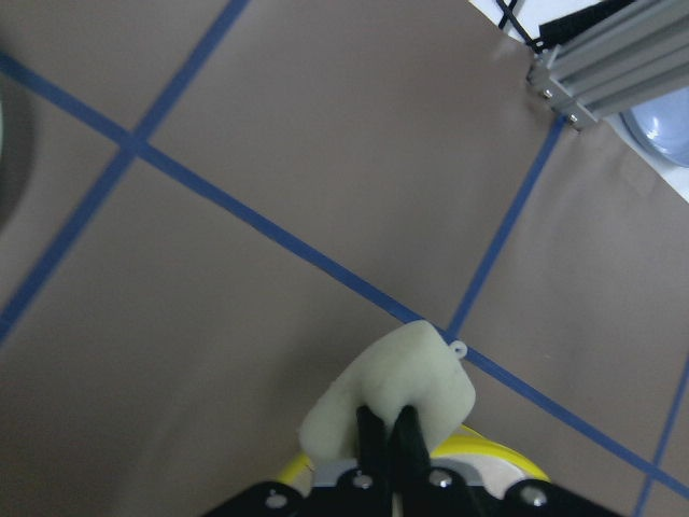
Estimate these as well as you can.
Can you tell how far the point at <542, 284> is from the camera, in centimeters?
39 cm
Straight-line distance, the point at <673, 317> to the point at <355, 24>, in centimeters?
38 cm
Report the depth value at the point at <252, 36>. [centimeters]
31 cm
